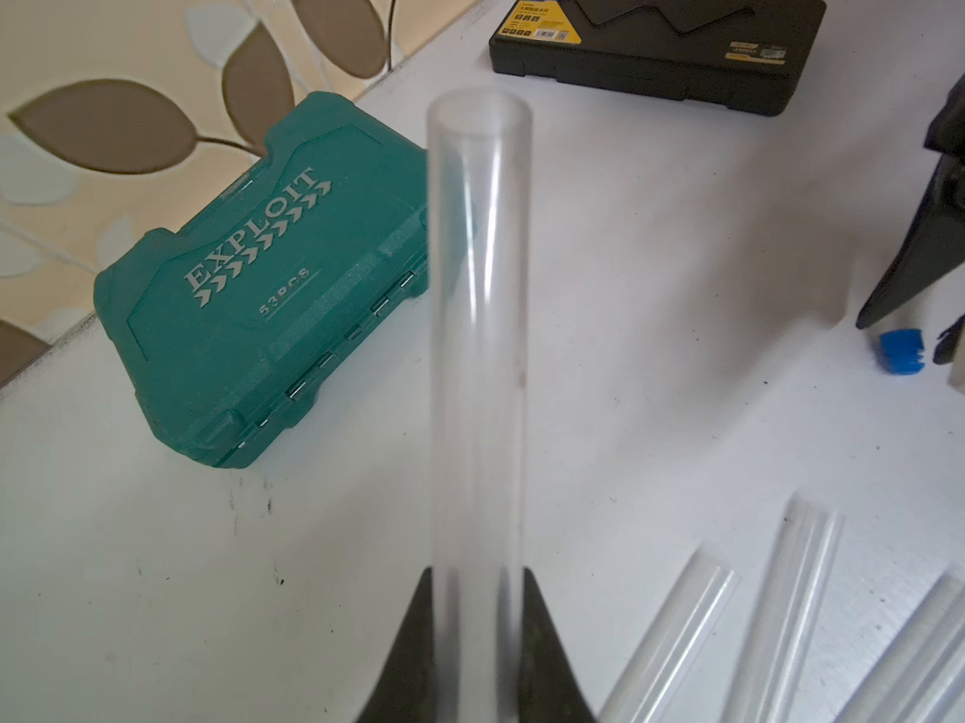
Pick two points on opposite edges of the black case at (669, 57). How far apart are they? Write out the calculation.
Physical size ≈ 24.0 cm
Edge pixels: (491, 57), (807, 57)
Size in the image = 807 - 491 = 316 px
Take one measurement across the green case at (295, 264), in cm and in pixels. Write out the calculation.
Physical size ≈ 23.0 cm
Edge pixels: (138, 399), (425, 154)
Size in the image = √((425 - 138)² + (399 - 154)²) = 377 px
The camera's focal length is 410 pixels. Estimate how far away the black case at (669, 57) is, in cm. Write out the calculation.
Depth = focal length × physical size / size in the image = 410 × 24.0 / 316 = 31.1 cm
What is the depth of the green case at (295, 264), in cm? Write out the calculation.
Depth = focal length × physical size / size in the image = 410 × 23.0 / 377 = 25.0 cm
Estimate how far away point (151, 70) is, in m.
0.325
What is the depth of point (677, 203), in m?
0.282
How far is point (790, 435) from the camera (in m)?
0.212
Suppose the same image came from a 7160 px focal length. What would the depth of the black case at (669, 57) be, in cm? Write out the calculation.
Depth = focal length × physical size / size in the image = 7160 × 24.0 / 316 = 543.8 cm
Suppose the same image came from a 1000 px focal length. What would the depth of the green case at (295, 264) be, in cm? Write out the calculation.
Depth = focal length × physical size / size in the image = 1000 × 23.0 / 377 = 61.0 cm
